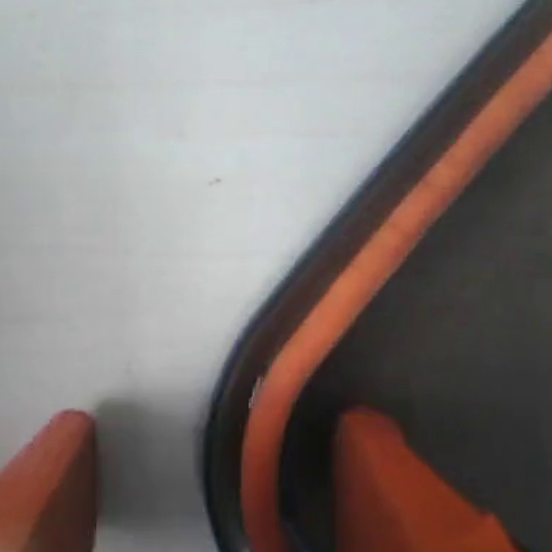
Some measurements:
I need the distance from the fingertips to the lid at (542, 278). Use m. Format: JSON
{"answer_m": 0.069}
